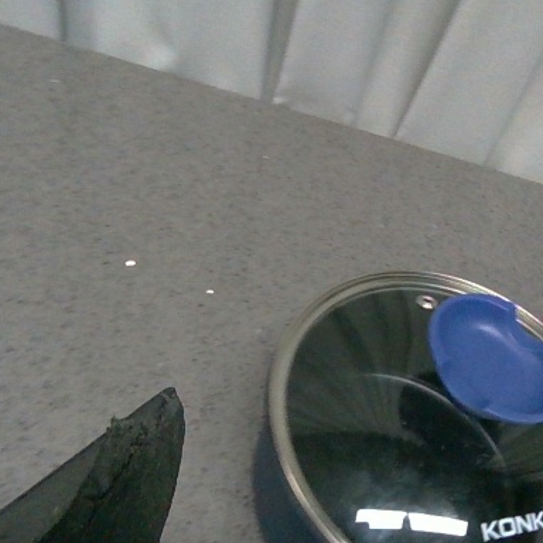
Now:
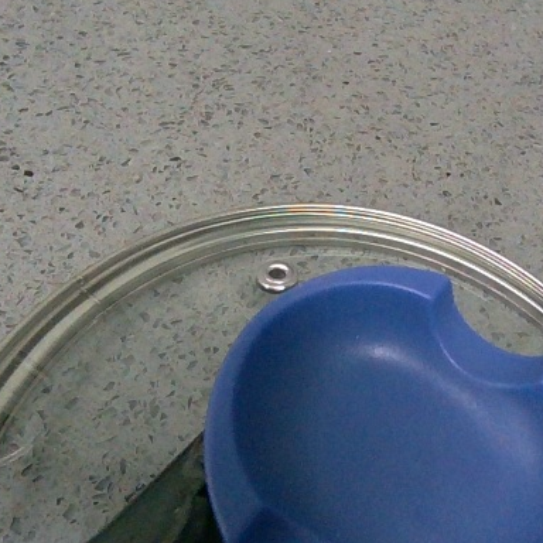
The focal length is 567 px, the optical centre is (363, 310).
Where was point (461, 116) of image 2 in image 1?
[122, 219]
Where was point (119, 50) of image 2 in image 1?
out of view
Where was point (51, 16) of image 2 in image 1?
out of view
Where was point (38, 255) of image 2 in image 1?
out of view
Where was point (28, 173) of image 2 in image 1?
out of view
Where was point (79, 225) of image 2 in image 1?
out of view
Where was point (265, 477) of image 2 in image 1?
on the gripper
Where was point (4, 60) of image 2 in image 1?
out of view
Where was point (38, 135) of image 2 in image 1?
out of view
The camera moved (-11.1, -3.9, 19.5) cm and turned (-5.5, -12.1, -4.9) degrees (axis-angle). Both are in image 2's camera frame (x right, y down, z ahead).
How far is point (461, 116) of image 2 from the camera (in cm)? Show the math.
In image 1: (122, 219)
Lens distortion: small
With the camera's turn undone = (122, 219) rotated by (5.5, 12.1, 4.9) degrees = (260, 155)
Parallax in x = 260 - 461 = -201 px
Pixels from centre = 260 - 363 = -103 px
Depth = (focal length × move right - pixels from centre × move ahead) / parallax = (567 × (-11.1) - (-103) × 19.5) / (-201) = (-6293.7 - (-2008.5)) / (-201) = -4285.2 / (-201) = 21.3 cm
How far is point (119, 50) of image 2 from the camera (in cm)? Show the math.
In image 1: out of view, so can't triangulate
Depth ≈ 19.6 cm
